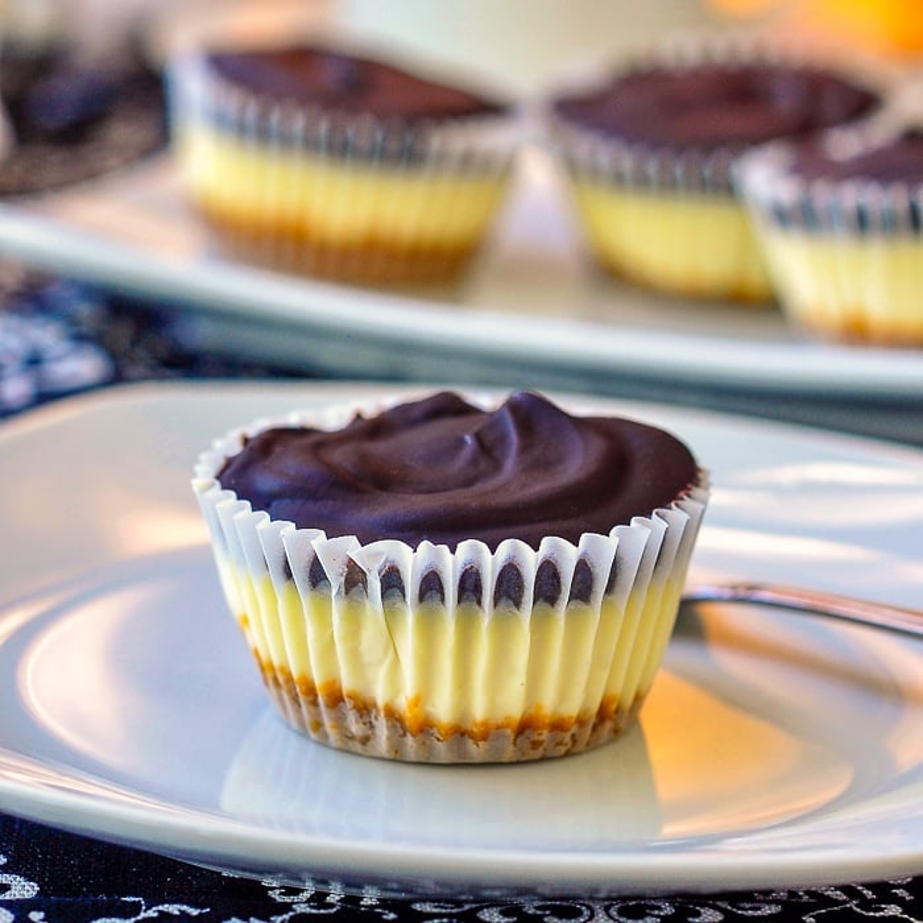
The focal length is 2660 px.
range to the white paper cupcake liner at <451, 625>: 14.1 inches.
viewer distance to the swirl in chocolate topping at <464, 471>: 14.5 inches.
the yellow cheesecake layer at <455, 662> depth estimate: 14.2 inches.
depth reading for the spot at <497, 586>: 14.0 inches.
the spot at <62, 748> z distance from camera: 14.0 inches.
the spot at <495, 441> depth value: 14.8 inches.
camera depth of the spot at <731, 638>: 15.7 inches.
